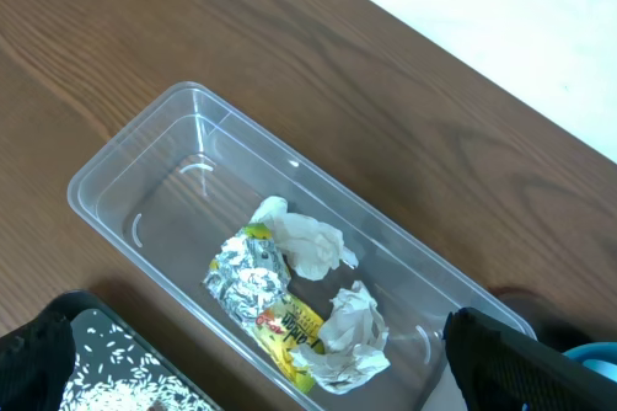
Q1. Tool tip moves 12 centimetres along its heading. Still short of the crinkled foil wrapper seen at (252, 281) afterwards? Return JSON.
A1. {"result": true}

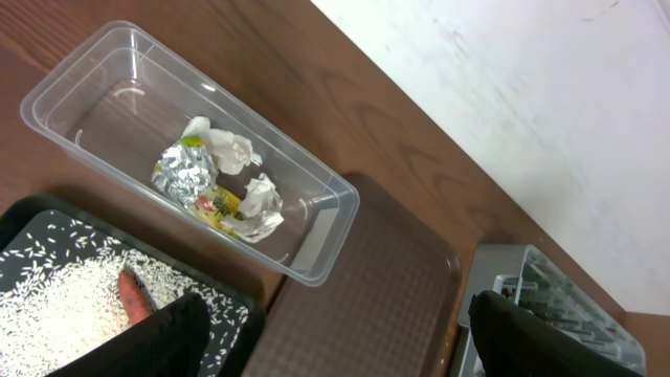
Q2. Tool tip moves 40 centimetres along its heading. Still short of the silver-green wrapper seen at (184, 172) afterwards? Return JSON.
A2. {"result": false}

